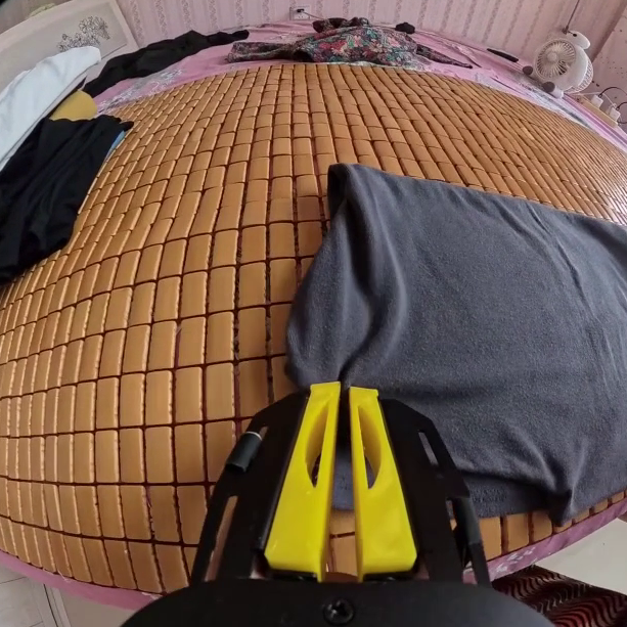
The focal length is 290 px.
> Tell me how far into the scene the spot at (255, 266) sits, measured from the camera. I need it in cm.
26.6 cm
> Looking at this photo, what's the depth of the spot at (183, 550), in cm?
15.5 cm
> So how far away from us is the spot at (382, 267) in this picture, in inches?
9.8 in
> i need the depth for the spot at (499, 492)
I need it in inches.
6.3 in
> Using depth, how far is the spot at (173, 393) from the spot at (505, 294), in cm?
31.6 cm
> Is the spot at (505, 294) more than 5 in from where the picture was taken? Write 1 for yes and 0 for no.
1
